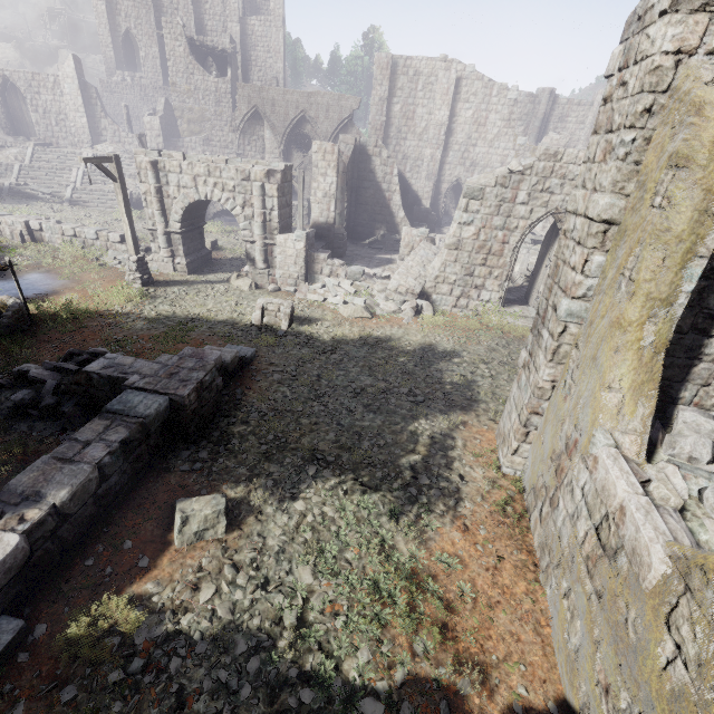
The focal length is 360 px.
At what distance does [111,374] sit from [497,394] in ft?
29.9

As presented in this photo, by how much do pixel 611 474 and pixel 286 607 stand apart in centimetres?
424

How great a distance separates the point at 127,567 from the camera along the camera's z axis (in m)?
4.92

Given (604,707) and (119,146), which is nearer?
(604,707)

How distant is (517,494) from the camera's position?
21.7ft

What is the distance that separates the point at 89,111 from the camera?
94.6 feet

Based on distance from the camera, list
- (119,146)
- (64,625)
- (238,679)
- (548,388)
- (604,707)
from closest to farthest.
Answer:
(604,707) → (238,679) → (64,625) → (548,388) → (119,146)

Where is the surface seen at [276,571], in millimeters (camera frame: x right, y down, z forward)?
(-1140, 3027, 5031)

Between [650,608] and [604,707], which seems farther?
[604,707]

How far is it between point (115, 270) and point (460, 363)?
15.5 metres

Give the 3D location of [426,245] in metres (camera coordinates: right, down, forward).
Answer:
(3.48, -5.54, 17.83)

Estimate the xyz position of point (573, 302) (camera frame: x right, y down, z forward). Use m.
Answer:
(3.26, -0.81, 5.36)

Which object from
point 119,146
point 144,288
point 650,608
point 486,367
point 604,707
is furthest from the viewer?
point 119,146

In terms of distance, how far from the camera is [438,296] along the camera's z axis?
15.2 meters

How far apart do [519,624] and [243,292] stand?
47.6 ft

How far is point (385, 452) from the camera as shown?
288 inches

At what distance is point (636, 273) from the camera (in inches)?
171

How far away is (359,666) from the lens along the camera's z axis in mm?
4133

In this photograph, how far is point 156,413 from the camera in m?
6.25

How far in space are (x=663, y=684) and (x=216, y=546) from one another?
16.9ft

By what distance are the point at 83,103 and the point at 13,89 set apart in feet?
16.6

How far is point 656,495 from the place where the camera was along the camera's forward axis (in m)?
3.89

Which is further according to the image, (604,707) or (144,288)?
(144,288)
